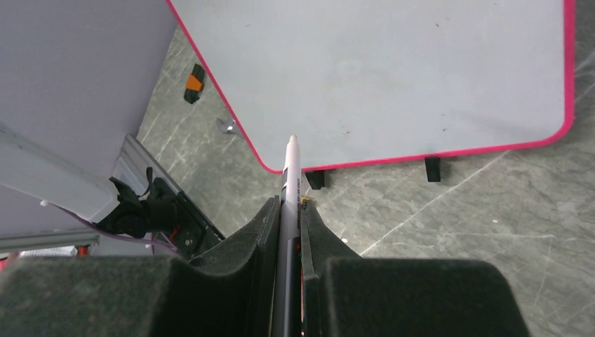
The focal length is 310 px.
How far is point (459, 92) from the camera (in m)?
0.28
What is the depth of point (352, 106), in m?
0.33
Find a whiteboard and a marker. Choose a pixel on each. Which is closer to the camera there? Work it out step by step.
Whiteboard: at (397, 80), depth: about 29.8 cm
Marker: at (285, 316), depth: about 9.0 cm
Depths: 9.0 < 29.8
Closer to the camera: marker
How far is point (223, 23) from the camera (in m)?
0.34
